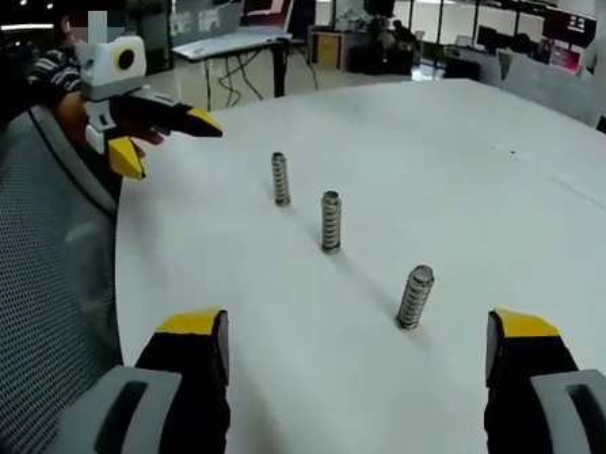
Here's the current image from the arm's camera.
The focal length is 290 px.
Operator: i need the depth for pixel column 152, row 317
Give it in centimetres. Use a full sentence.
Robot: The depth of pixel column 152, row 317 is 20.5 centimetres.
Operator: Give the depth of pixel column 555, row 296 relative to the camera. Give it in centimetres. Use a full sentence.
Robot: From where the picture was taken, pixel column 555, row 296 is about 17.6 centimetres away.
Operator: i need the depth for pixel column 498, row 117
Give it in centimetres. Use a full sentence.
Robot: Pixel column 498, row 117 sits 55.7 centimetres from the camera.
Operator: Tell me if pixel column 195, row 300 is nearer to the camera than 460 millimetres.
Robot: Yes
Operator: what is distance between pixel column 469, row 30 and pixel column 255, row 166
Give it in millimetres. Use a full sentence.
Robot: The 3D distance between pixel column 469, row 30 and pixel column 255, row 166 comes to 5690 millimetres.
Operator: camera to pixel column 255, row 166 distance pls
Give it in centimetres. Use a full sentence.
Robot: The distance between the lens and pixel column 255, row 166 is 39.2 centimetres.
